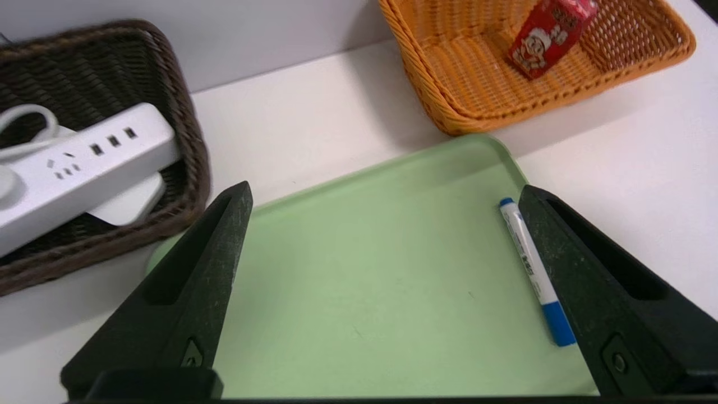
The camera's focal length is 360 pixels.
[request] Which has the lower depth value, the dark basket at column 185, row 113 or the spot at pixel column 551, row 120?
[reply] the dark basket at column 185, row 113
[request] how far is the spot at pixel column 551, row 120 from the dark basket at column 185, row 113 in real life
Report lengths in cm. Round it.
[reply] ~39 cm
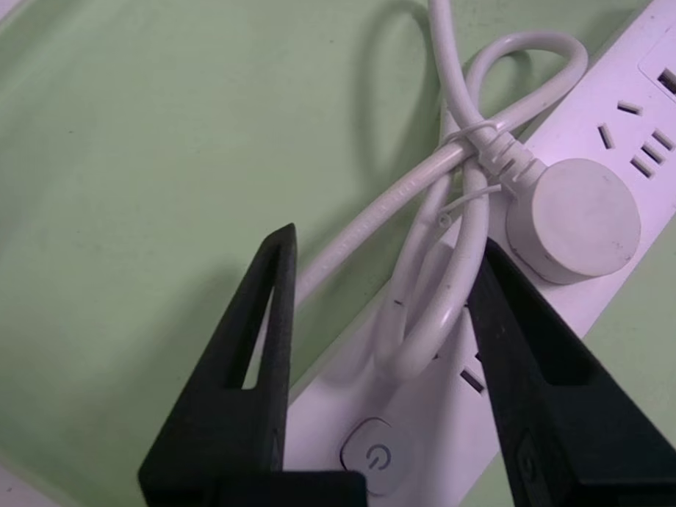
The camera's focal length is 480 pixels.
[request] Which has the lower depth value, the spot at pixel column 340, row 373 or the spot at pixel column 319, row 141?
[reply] the spot at pixel column 340, row 373
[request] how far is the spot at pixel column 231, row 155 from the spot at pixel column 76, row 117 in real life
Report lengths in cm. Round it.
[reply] ~5 cm
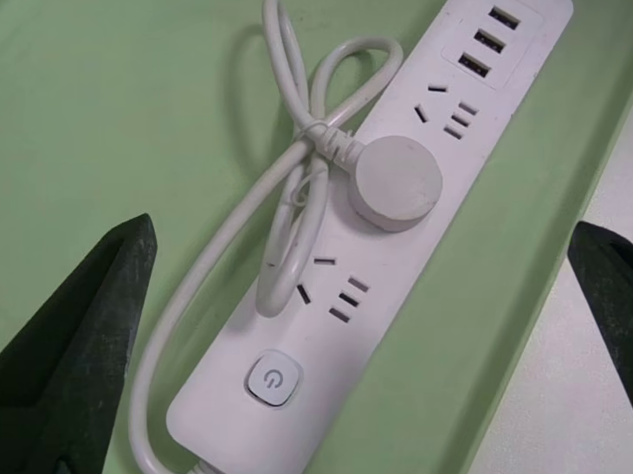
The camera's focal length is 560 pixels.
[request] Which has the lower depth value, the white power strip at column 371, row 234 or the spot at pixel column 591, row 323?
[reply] the white power strip at column 371, row 234
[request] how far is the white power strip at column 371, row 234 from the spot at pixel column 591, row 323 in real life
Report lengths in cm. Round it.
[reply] ~11 cm
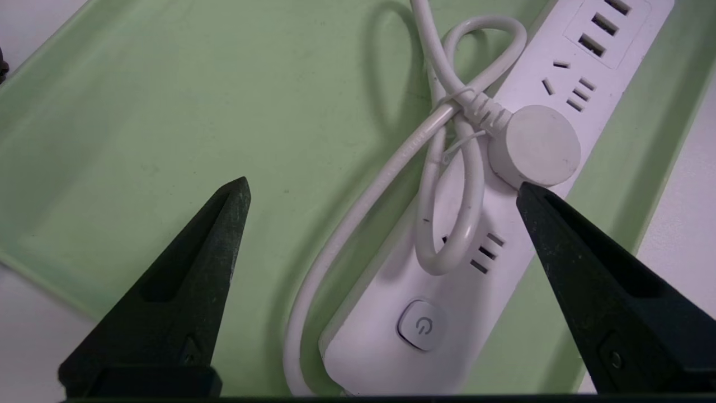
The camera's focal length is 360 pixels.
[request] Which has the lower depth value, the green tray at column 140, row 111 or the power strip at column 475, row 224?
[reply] the power strip
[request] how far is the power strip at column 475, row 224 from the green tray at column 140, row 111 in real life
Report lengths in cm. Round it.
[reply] ~15 cm
